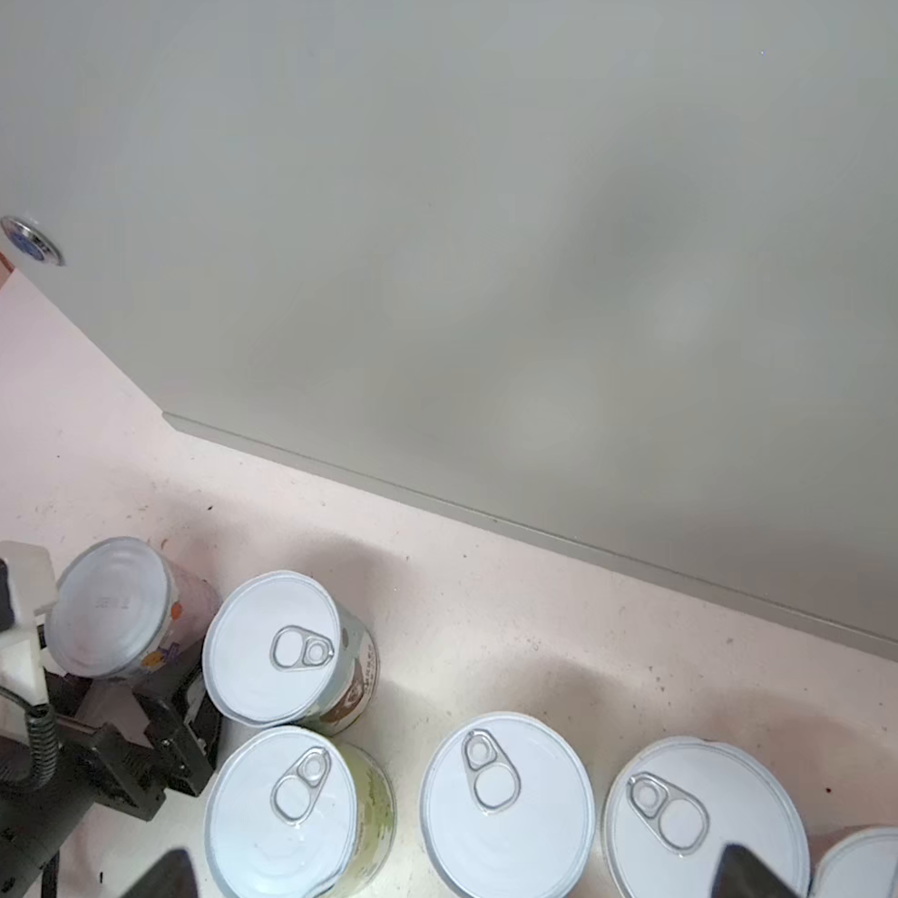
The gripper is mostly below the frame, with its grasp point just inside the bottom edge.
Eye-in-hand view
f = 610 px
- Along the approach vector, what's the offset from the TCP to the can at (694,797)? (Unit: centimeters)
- About 11.1 cm, forward only.
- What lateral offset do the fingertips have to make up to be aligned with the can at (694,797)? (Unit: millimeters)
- My estimate is 103 mm right.
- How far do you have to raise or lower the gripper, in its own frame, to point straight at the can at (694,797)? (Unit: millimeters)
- It's 111 mm down in the gripper's frame.
